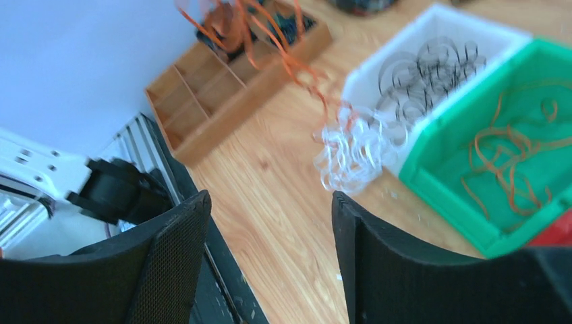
**Question:** Do we move right or left to line up with the wooden organiser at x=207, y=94?
**Answer:** Left

**Question:** Can you tell how far the wooden organiser is from the camera in inches?
**Answer:** 21.7 in

